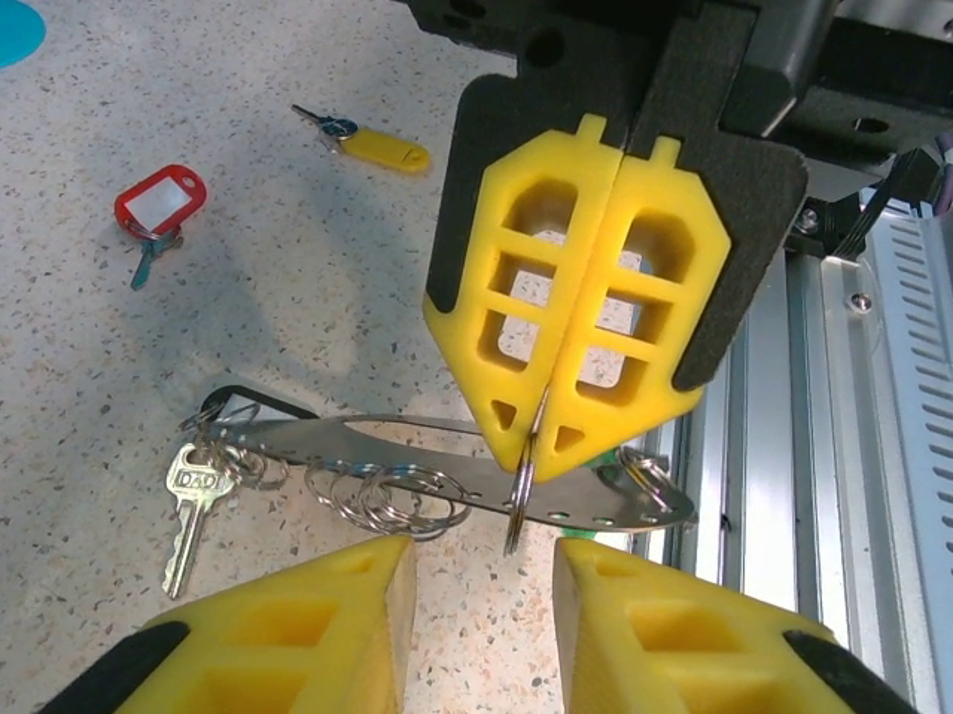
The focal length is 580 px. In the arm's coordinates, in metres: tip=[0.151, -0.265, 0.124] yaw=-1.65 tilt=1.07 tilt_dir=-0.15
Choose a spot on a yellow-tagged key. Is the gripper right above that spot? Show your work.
Yellow-tagged key: at (373, 146)
Spot straight below the gripper: (436, 654)
Gap right in the picture ≈ -0.047 m
Gap up in the picture ≈ 0.236 m
Picture right, in the arm's axes = (cos(yaw), sin(yaw)) = (cos(-1.65), sin(-1.65)) = (-0.079, -0.997)
Picture up, in the arm's axes = (-sin(yaw), cos(yaw)) = (0.997, -0.079)
Move = gap right × picture right + gap up × picture up = -0.047 × (-0.079, -0.997) + 0.236 × (0.997, -0.079) = (0.239, 0.028) m
Goal = tip + move = (0.151, -0.265) + (0.239, 0.028) = (0.390, -0.237) m
Length of the move = √(0.239² + 0.028²) = 0.241 m
Lined up (within 0.02 m)? 0.241 ≥ 0.02, so no
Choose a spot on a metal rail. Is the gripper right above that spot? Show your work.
Metal rail: at (894, 372)
Spot straight below the gripper: (436, 654)
Gap right in the picture ≈ 0.211 m
Gap up in the picture ≈ 0.125 m
Picture right, in the arm's axes = (cos(yaw), sin(yaw)) = (cos(-1.65), sin(-1.65)) = (-0.079, -0.997)
Picture up, in the arm's axes = (-sin(yaw), cos(yaw)) = (0.997, -0.079)
Move = gap right × picture right + gap up × picture up = 0.211 × (-0.079, -0.997) + 0.125 × (0.997, -0.079) = (0.108, -0.220) m
Goal = tip + move = (0.151, -0.265) + (0.108, -0.220) = (0.259, -0.485) m
Length of the move = √(0.108² + (-0.220)²) = 0.245 m
Lined up (within 0.02 m)? 0.245 ≥ 0.02, so no
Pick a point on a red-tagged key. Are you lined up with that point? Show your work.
Red-tagged key: at (161, 201)
Spot straight below the gripper: (436, 654)
Gap right in the picture ≈ -0.133 m
Gap up in the picture ≈ 0.173 m
Picture right, in the arm's axes = (cos(yaw), sin(yaw)) = (cos(-1.65), sin(-1.65)) = (-0.079, -0.997)
Picture up, in the arm's axes = (-sin(yaw), cos(yaw)) = (0.997, -0.079)
Move = gap right × picture right + gap up × picture up = -0.133 × (-0.079, -0.997) + 0.173 × (0.997, -0.079) = (0.183, 0.119) m
Goal = tip + move = (0.151, -0.265) + (0.183, 0.119) = (0.334, -0.146) m
Length of the move = √(0.183² + 0.119²) = 0.218 m
Lined up (within 0.02 m)? 0.218 ≥ 0.02, so no
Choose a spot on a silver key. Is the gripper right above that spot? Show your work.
Silver key: at (191, 506)
Spot straight below the gripper: (436, 654)
Gap right in the picture ≈ -0.089 m
Gap up in the picture ≈ 0.042 m
Picture right, in the arm's axes = (cos(yaw), sin(yaw)) = (cos(-1.65), sin(-1.65)) = (-0.079, -0.997)
Picture up, in the arm's axes = (-sin(yaw), cos(yaw)) = (0.997, -0.079)
Move = gap right × picture right + gap up × picture up = -0.089 × (-0.079, -0.997) + 0.042 × (0.997, -0.079) = (0.049, 0.085) m
Goal = tip + move = (0.151, -0.265) + (0.049, 0.085) = (0.200, -0.180) m
Length of the move = √(0.049² + 0.085²) = 0.098 m
Lined up (within 0.02 m)? 0.098 ≥ 0.02, so no
